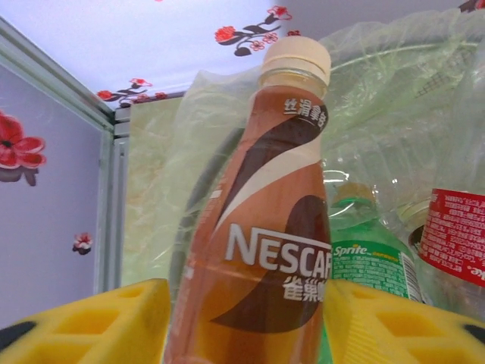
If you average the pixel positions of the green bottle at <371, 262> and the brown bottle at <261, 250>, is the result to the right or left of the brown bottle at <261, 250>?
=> Right
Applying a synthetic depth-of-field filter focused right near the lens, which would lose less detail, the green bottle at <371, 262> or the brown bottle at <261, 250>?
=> The brown bottle
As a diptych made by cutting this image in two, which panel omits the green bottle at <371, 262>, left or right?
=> Left
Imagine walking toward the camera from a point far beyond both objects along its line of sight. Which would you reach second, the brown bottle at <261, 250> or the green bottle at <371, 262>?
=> The brown bottle
